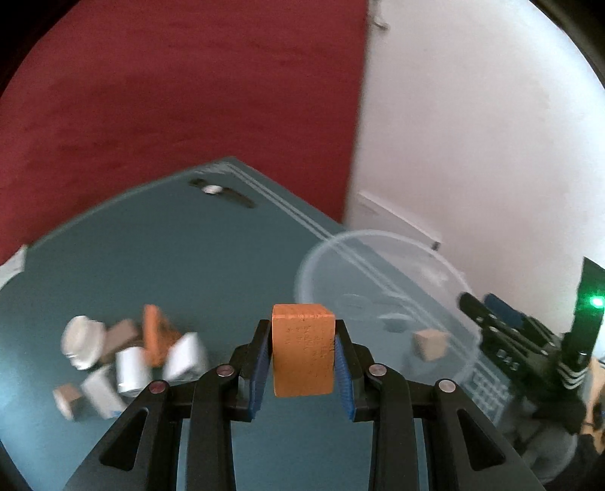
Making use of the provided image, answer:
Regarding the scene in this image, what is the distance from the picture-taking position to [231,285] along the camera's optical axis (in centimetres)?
26.6

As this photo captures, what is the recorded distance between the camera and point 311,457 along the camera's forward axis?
0.143 metres

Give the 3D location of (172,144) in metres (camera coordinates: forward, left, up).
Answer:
(0.437, 0.313, 0.290)

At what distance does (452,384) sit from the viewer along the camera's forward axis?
64 mm

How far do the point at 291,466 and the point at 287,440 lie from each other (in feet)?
0.080

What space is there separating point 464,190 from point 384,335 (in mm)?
628

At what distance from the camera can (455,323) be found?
249 mm

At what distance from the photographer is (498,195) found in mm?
492

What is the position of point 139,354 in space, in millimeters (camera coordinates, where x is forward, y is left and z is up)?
(164, 151, -82)

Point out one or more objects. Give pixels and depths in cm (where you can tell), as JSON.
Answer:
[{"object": "dark wristwatch", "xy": [221, 191], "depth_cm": 40.7}, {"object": "tan wooden cube", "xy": [429, 344], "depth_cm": 21.5}, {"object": "orange block", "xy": [303, 349], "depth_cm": 10.4}, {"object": "clear plastic bowl", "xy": [321, 257]}]

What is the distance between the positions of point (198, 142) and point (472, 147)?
76.8cm

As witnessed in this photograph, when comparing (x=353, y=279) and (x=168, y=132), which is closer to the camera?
(x=353, y=279)

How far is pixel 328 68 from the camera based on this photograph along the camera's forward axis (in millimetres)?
539

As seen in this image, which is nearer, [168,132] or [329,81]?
[168,132]

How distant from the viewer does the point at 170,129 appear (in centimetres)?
41.1

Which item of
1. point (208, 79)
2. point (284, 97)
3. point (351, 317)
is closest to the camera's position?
point (351, 317)

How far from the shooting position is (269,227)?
351 millimetres

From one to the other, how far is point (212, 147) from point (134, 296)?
17.30 inches
